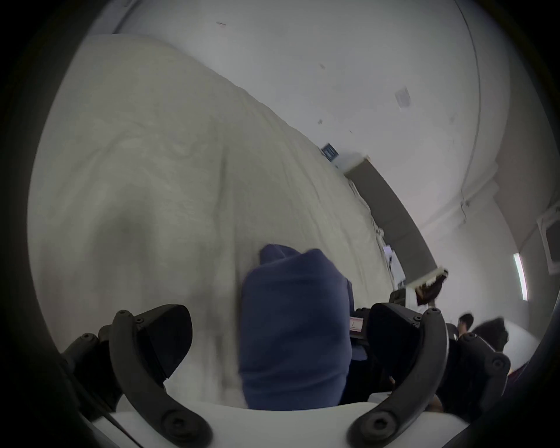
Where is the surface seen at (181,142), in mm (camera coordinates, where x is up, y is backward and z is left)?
(107, -173, 128)

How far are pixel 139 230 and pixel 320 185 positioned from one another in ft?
1.781

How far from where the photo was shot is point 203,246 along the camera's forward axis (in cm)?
13.6

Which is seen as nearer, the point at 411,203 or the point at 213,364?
the point at 213,364

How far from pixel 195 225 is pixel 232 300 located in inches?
2.99

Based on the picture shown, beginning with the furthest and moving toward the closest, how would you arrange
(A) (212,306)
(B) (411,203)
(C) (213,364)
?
(B) (411,203)
(A) (212,306)
(C) (213,364)

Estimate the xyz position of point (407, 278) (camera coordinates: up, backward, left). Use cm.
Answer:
(-36.4, -86.0, -85.7)

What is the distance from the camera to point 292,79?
2.553 ft

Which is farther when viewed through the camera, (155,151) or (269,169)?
(269,169)

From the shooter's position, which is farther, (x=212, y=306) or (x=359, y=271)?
(x=359, y=271)

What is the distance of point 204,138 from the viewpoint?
8.37 inches

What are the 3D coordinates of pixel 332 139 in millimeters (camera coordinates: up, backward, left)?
(719, -1232, -442)

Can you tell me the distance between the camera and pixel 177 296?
97 millimetres

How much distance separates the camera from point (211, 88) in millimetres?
350

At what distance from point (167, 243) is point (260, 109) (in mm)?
737

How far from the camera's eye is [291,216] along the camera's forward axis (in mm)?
289

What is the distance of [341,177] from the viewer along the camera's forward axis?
1176 millimetres

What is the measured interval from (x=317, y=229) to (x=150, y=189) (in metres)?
0.304

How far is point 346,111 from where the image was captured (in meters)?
1.027

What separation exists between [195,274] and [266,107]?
0.958 m

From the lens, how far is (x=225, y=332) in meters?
0.108

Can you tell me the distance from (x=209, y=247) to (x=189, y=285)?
0.042 meters

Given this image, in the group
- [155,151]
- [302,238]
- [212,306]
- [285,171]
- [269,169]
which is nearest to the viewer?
[212,306]
